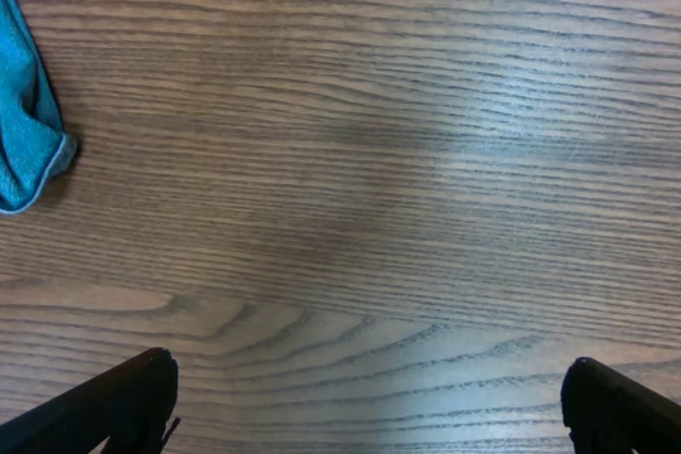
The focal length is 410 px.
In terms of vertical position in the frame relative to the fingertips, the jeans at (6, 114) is further up.
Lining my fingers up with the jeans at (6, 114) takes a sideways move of 16.2 cm left.
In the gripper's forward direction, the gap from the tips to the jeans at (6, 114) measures 11.2 cm.
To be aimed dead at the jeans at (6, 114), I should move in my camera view up.
